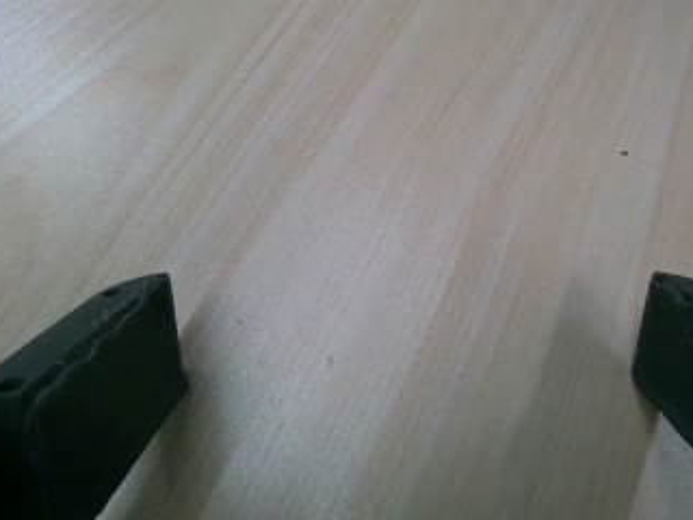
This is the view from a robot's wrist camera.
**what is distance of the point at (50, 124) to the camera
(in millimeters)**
132mm

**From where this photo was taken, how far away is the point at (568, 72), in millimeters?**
135mm

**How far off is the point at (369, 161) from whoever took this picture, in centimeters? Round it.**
12cm

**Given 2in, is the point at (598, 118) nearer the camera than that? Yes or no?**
no

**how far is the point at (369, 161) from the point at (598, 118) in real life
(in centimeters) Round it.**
7cm

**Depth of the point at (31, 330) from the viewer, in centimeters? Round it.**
10cm

